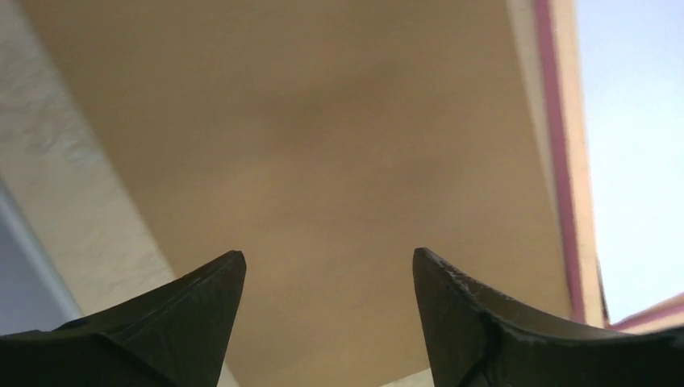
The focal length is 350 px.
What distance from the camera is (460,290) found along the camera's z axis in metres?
0.096

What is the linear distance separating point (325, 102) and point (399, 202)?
0.309ft

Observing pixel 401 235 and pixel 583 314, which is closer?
pixel 401 235

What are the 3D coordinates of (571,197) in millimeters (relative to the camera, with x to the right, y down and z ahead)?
(176, 1, 269)

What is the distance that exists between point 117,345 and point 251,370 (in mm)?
269

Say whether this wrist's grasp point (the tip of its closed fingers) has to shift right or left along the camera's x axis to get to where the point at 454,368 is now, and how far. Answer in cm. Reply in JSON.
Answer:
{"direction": "right", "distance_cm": 3.9}

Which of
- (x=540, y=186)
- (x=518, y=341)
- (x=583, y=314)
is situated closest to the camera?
(x=518, y=341)

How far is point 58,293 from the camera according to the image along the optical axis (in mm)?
304

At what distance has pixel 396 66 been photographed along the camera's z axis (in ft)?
0.798

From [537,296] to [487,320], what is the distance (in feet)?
0.897

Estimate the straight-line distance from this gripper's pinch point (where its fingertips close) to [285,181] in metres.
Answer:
0.122

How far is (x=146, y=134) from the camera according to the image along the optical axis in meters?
0.242

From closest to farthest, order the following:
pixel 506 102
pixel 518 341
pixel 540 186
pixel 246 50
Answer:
1. pixel 518 341
2. pixel 246 50
3. pixel 506 102
4. pixel 540 186

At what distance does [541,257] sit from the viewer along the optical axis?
11.59 inches

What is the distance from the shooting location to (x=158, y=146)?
0.245 metres

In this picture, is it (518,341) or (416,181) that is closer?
(518,341)

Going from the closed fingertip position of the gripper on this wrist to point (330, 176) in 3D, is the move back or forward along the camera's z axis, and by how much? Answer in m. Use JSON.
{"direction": "forward", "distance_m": 0.112}

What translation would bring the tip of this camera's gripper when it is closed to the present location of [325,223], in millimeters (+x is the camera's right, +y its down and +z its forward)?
(-9, -4, 122)

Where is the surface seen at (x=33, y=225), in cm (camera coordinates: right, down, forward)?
(-23.2, 2.1, 25.3)

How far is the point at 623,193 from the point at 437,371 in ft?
0.884

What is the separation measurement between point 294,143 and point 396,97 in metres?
0.080

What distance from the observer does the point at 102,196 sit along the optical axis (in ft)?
0.824

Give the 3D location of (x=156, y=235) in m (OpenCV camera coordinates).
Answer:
(-0.145, 0.030, 0.262)

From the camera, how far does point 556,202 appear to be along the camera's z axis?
0.282 meters

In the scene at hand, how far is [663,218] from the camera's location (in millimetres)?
296

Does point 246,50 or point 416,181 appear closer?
point 246,50

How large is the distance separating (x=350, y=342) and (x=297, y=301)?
62mm
